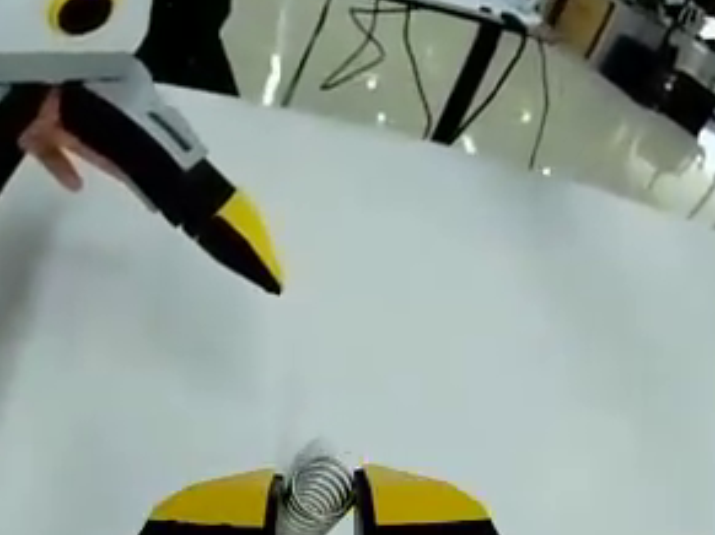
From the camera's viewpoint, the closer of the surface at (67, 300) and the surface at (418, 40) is the surface at (67, 300).
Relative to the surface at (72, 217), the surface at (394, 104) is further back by 1.93 m.
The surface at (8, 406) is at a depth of 0.21 m.
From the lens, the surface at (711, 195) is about 3.29 m away.
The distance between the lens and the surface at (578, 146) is 2.87 m.
